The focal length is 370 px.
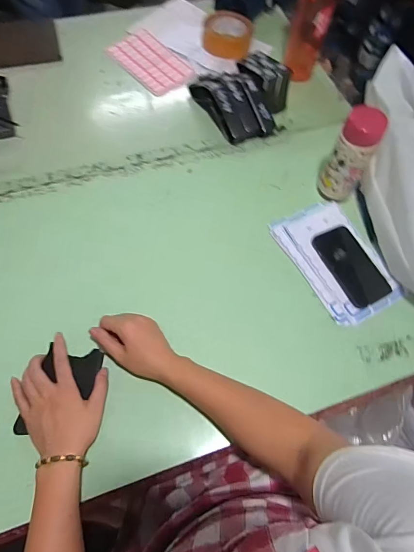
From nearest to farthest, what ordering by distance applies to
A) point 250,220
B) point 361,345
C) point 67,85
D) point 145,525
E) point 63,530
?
point 63,530 < point 145,525 < point 361,345 < point 250,220 < point 67,85

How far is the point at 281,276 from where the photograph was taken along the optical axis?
0.62 m

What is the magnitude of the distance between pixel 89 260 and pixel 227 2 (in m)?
0.78

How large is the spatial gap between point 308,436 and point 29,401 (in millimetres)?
354

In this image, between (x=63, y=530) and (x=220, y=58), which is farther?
(x=220, y=58)

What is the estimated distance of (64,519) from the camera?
1.379ft

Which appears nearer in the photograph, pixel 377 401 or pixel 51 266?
pixel 51 266

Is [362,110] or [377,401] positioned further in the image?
[377,401]

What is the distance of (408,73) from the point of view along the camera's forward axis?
0.62 m

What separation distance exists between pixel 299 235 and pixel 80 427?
1.477ft

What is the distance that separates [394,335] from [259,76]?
55.5 centimetres

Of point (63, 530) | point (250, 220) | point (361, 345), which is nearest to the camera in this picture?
point (63, 530)

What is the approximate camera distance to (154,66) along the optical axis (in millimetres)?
864

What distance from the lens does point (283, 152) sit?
751mm

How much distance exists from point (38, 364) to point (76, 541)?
216 mm

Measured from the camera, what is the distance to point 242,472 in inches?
20.41

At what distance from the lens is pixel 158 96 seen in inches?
32.28

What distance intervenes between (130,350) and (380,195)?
0.47 metres

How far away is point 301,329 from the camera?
0.59 m

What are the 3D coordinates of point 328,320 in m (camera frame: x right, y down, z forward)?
(0.194, 0.071, 0.588)

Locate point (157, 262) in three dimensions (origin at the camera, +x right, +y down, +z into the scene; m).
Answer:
(-0.081, -0.022, 0.613)

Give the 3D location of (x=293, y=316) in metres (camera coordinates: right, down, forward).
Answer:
(0.140, 0.065, 0.595)

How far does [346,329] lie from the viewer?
58.0 centimetres
